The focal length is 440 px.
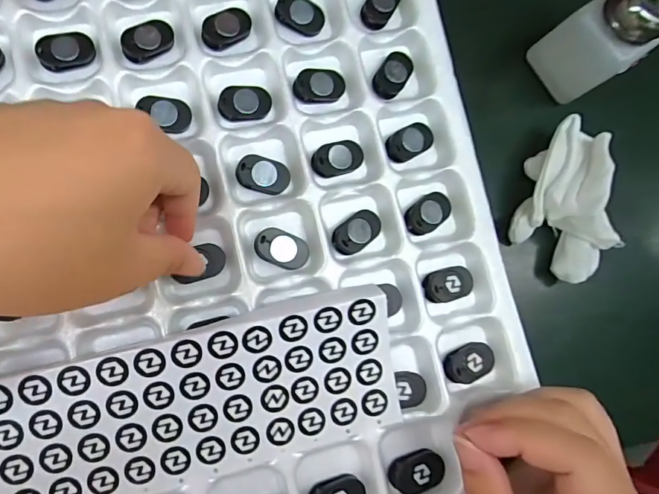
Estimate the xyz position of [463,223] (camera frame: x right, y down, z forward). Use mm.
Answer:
(75, -13, 263)

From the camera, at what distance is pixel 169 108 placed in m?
0.22

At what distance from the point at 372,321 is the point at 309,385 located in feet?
0.14

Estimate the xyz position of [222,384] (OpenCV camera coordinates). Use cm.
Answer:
(-5.1, 6.4, 19.7)

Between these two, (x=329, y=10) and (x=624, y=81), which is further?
(x=624, y=81)

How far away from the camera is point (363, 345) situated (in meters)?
0.21

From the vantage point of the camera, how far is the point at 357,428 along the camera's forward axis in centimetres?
22.0

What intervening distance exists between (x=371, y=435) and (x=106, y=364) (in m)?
0.13

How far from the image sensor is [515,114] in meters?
0.37

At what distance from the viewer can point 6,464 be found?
0.17 meters

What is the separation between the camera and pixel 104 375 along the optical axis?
18.1 cm

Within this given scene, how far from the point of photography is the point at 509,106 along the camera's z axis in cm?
37.8

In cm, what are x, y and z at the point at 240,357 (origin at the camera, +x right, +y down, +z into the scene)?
(-4.2, 5.1, 19.8)

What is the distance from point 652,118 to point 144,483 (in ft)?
2.35

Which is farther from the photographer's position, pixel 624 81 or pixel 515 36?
pixel 624 81

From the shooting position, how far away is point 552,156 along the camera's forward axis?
1.058ft

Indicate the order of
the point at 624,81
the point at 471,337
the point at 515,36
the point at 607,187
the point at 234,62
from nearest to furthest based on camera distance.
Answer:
the point at 234,62 < the point at 471,337 < the point at 607,187 < the point at 515,36 < the point at 624,81

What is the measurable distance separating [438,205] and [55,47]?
22.3cm

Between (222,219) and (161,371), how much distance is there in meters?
0.08

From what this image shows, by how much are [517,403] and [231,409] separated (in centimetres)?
13.7

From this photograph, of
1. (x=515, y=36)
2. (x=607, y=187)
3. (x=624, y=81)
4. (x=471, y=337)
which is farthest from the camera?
(x=624, y=81)

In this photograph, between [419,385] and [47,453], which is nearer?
[47,453]

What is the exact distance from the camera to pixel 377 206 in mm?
252
